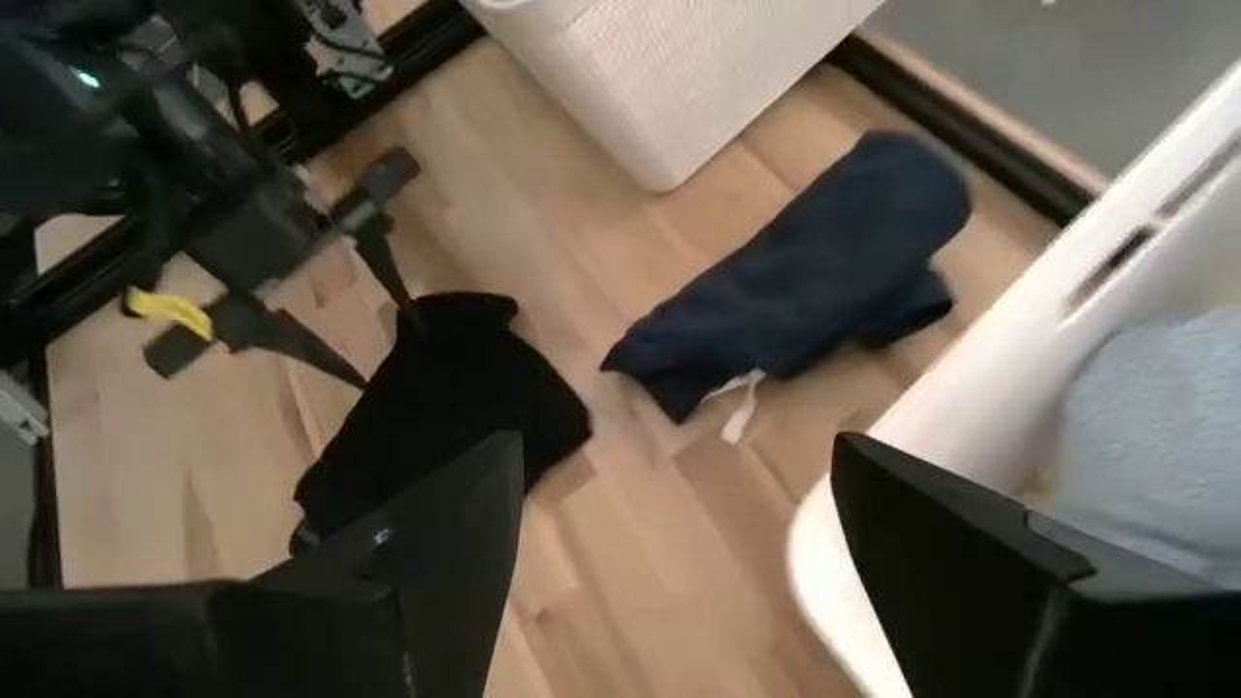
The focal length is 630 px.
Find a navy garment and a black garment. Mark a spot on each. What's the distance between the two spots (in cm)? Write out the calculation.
Navy garment: at (828, 282), depth ≈ 35.2 cm
Black garment: at (462, 386), depth ≈ 45.0 cm
Difference in the image plane ≈ 23.9 cm
Depth difference = 45.0 − 35.2 = 9.8 cm
Total distance = √(difference in the image plane² + depth difference²) = √(23.9² + 9.8²) = 25.8 cm
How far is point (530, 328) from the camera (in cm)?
46.4
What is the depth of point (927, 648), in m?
0.080
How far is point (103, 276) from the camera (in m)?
0.613
